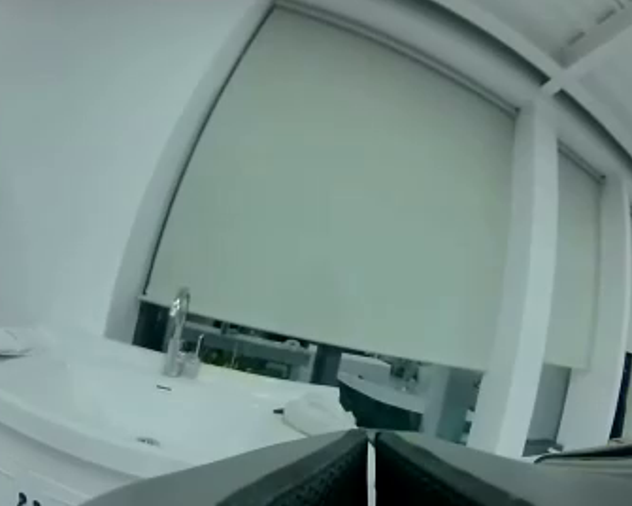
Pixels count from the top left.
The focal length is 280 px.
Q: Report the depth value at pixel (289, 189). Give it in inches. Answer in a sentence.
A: Pixel (289, 189) appears at a camera distance of 44.9 in.
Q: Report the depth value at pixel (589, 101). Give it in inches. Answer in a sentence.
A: Pixel (589, 101) appears at a camera distance of 48.1 in.
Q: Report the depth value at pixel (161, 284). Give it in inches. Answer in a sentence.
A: Pixel (161, 284) appears at a camera distance of 39.7 in.
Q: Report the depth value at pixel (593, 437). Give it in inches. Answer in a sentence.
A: Pixel (593, 437) appears at a camera distance of 41.2 in.
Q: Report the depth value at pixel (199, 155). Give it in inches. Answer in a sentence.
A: Pixel (199, 155) appears at a camera distance of 43.6 in.
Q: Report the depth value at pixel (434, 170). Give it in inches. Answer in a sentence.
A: Pixel (434, 170) appears at a camera distance of 50.0 in.
